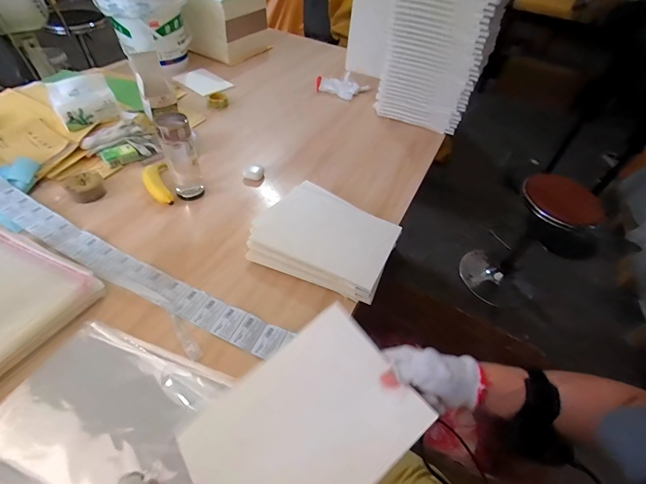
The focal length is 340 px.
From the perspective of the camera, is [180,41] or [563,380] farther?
[180,41]

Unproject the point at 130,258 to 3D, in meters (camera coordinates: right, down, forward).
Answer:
(-0.377, 0.033, 0.658)

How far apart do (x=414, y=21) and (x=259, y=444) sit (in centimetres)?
106.1

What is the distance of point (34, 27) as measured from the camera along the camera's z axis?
108.0 centimetres

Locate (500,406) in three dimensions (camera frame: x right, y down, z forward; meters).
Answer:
(0.212, 0.197, 0.401)

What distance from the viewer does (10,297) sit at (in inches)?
24.16

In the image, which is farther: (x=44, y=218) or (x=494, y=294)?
(x=494, y=294)

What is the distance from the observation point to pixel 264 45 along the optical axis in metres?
1.41

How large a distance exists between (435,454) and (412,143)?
2.759ft

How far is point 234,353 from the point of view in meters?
0.55

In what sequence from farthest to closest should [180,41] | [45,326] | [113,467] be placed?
1. [180,41]
2. [45,326]
3. [113,467]

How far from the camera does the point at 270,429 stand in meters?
0.42

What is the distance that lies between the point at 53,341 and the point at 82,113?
2.105 ft

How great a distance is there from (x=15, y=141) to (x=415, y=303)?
1.19 m

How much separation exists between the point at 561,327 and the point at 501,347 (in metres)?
0.87

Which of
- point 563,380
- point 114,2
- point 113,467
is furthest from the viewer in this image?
point 114,2

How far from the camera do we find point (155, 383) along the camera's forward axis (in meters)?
0.50

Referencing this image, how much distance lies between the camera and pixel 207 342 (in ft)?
1.83

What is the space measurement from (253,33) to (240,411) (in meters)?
1.42

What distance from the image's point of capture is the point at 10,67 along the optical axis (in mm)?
1237

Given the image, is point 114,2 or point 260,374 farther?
point 114,2

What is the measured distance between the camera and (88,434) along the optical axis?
18.26 inches

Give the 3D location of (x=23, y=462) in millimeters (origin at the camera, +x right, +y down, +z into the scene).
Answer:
(-381, 280, 426)
